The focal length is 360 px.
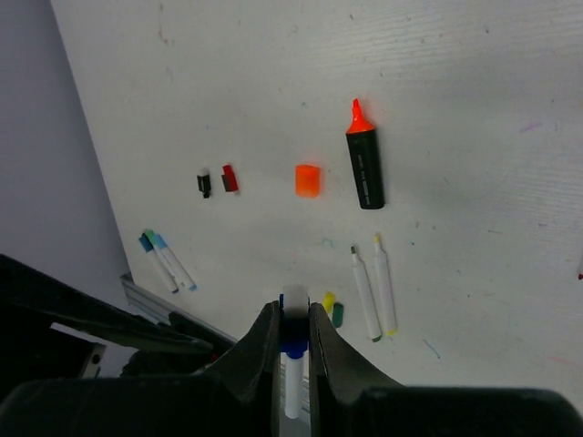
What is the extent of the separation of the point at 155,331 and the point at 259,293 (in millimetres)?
313

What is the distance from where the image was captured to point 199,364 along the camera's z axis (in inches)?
24.17

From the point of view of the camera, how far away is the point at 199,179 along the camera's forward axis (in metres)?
0.483

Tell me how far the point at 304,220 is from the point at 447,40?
0.728 ft

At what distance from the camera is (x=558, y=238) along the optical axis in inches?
10.04

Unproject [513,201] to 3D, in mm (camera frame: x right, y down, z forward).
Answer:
(160, -17, 265)

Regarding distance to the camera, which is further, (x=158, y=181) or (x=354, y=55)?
(x=158, y=181)

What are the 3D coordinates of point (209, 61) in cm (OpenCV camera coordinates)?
(-10.3, -18.7, 40.9)

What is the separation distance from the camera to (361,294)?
0.378m

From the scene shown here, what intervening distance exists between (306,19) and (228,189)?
0.219 m

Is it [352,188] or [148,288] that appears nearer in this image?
[352,188]

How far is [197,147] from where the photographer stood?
1.577 feet

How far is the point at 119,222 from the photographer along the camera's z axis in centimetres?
73.3

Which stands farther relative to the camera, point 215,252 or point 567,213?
point 215,252

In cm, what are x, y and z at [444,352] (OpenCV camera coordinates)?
(14.4, 12.7, 35.3)

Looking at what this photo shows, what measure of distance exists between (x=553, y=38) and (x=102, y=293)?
2.861 feet

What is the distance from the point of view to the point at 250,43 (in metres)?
0.363

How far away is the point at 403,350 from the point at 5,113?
0.722 meters

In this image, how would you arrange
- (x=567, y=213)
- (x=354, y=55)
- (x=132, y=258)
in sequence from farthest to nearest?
(x=132, y=258) > (x=354, y=55) > (x=567, y=213)

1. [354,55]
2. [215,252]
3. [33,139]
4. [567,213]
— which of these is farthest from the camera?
[33,139]

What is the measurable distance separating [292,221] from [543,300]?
0.824 ft

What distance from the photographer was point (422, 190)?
306mm

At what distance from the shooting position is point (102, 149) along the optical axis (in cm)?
66.5
